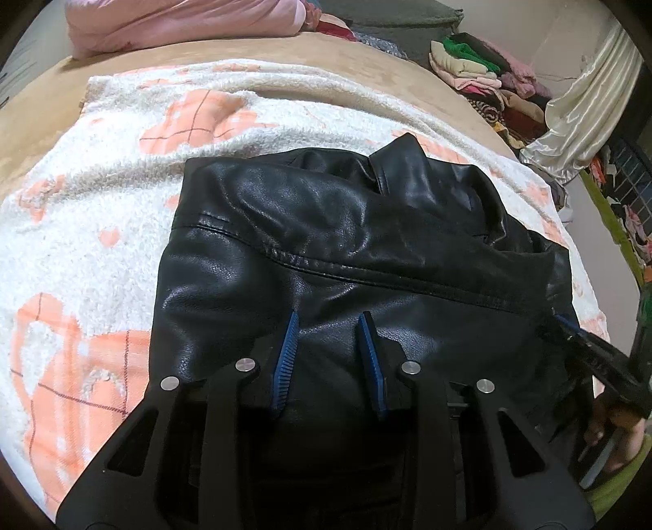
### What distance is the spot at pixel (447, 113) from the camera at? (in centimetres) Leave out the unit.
54.4

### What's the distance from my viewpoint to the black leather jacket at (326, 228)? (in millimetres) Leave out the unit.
125

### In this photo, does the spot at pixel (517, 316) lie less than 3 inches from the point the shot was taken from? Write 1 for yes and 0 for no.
0

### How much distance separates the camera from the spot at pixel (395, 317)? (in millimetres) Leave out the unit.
118

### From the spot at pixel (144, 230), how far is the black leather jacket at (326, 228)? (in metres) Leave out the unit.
0.112

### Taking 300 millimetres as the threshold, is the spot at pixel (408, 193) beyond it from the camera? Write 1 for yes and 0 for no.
0

